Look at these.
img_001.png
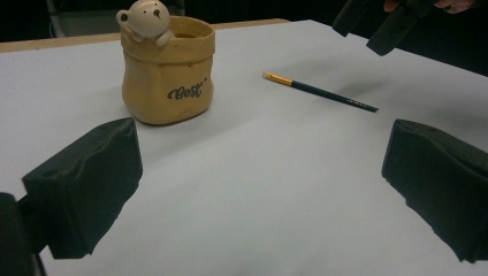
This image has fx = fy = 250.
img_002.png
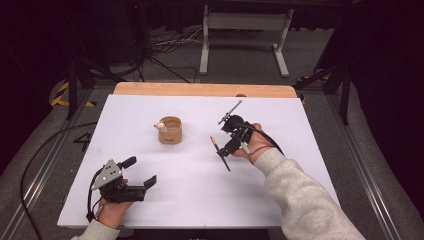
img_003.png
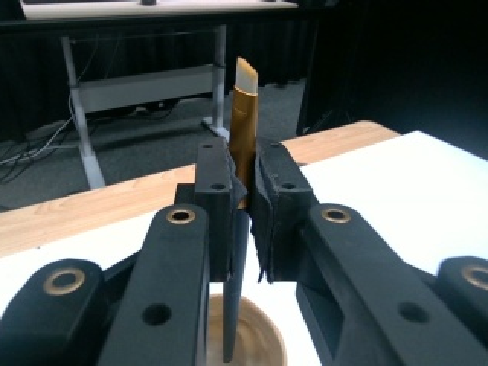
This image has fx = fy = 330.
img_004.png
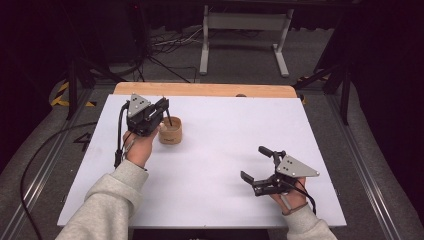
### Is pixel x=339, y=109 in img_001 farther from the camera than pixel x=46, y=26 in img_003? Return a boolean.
False

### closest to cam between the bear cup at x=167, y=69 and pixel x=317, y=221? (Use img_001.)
Pixel x=317, y=221.

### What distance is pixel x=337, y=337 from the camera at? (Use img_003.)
0.073 m.

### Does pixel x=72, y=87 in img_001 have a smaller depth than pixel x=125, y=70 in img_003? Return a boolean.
True

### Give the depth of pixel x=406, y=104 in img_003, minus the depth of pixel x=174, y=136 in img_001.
0.955 m.

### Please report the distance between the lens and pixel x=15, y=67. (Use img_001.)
0.281 m.

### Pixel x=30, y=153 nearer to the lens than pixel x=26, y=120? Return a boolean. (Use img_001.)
True

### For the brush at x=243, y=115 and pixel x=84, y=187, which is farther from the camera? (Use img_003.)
Pixel x=84, y=187.

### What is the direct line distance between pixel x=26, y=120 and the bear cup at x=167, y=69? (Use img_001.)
0.132 m.

